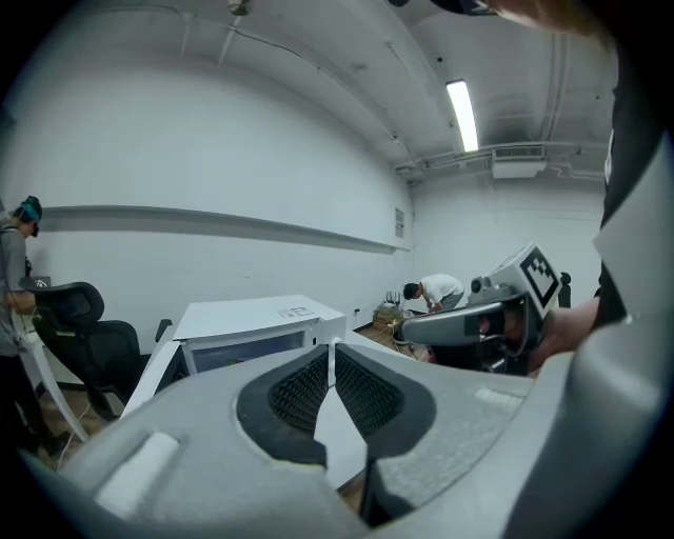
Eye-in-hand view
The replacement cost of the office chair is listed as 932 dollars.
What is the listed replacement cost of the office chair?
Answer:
The listed replacement cost of the office chair is 932 dollars.
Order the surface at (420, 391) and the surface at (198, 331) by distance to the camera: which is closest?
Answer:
The surface at (420, 391)
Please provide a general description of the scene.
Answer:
The photo shows a wide-angle view of a room with plain white walls, seen from just behind a pair of dark, textured gripper jaws. A white box-shaped appliance stands ahead, with a black office chair to its left and a handheld device bearing a black-and-white square pattern to the right. Several people are visible, including one standing at the far left and one bending over in the background.
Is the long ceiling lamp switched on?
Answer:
Yes, the long ceiling lamp is switched on.
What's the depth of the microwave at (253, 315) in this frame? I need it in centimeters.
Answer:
40.5cm
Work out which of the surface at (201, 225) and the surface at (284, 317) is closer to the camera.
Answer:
The surface at (284, 317)
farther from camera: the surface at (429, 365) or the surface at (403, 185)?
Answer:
The surface at (403, 185)
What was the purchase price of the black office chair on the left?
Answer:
The photo cannot show that.
